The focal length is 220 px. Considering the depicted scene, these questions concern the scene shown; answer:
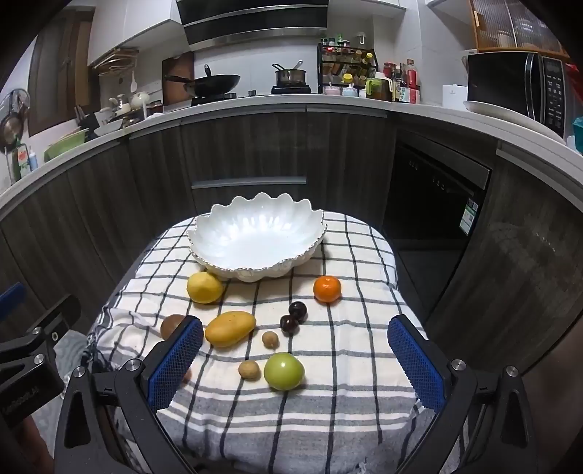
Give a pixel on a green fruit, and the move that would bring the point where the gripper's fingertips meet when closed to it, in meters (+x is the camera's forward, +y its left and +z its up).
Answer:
(284,371), offset (0.098, 0.013, -0.098)

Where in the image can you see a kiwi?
(171,325)

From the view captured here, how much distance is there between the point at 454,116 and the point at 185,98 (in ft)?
5.201

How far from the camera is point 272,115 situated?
0.834 m

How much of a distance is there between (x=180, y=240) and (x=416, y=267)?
77.8 centimetres

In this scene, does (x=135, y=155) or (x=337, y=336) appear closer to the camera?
(x=337, y=336)

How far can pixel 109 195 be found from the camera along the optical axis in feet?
2.688

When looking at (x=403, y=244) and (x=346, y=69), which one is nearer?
(x=403, y=244)

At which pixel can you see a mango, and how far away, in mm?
(230,328), 288 mm

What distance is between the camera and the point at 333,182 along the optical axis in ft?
3.331

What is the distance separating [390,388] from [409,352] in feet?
0.712

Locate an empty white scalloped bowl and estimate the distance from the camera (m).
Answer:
(255, 237), 0.519 m

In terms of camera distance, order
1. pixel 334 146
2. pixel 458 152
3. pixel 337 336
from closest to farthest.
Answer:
1. pixel 337 336
2. pixel 458 152
3. pixel 334 146

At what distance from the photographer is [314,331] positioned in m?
0.321

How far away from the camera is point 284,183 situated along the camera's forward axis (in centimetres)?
102.4

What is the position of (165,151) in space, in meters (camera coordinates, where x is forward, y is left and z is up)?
(0.911, 0.650, 0.505)

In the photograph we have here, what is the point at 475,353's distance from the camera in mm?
361

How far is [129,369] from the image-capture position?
6.0 cm

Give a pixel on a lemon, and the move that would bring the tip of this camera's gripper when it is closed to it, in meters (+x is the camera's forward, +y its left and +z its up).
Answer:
(204, 287), offset (0.209, 0.146, -0.021)

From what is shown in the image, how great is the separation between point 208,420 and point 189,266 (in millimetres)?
319

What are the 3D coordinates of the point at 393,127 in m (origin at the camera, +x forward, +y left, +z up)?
(0.819, -0.437, 0.551)

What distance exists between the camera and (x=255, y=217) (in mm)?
554

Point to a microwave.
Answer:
(517, 88)
